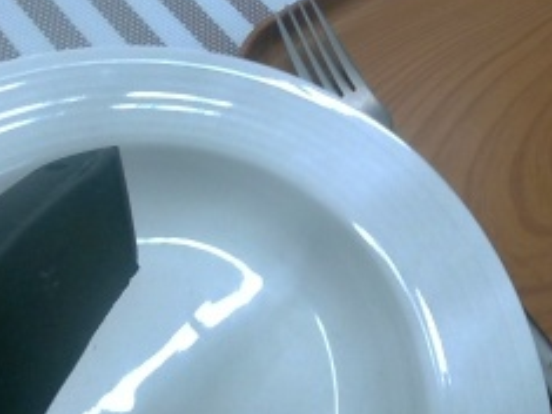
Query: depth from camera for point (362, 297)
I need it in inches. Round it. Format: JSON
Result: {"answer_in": 6}
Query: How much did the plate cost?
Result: Can't tell from the photo.
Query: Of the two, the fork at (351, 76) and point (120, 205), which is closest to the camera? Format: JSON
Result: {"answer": "point (120, 205)"}
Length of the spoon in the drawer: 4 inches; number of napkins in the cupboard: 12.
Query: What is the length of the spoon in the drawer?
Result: 4 inches
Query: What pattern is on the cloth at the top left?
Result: It has grey and white stripes.
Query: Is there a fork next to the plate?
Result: Yes, there is.
